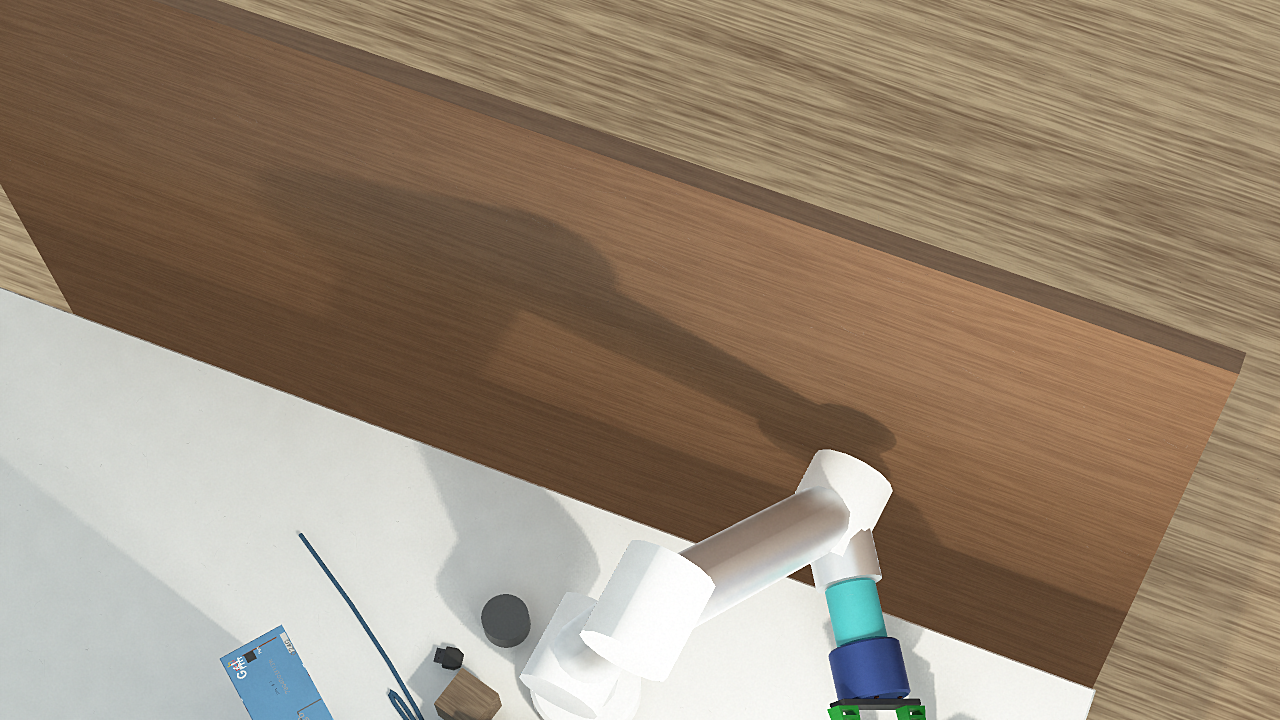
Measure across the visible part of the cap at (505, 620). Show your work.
Physical span: about 5.1 cm
Edges: (498, 595), (513, 646)
Span in pixels = sqrt((513 - 498)^2 + (646 - 595)^2) = 53 px
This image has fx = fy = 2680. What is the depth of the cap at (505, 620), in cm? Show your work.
Distance = focal length * physical span / span in pixels = 2680 * 5.1 / 53 = 257.9 cm
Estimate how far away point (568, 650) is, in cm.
236.2
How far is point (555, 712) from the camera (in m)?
2.517
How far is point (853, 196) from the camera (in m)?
3.533
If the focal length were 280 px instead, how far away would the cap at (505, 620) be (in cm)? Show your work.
Distance = focal length * physical span / span in pixels = 280 * 5.1 / 53 = 26.9 cm
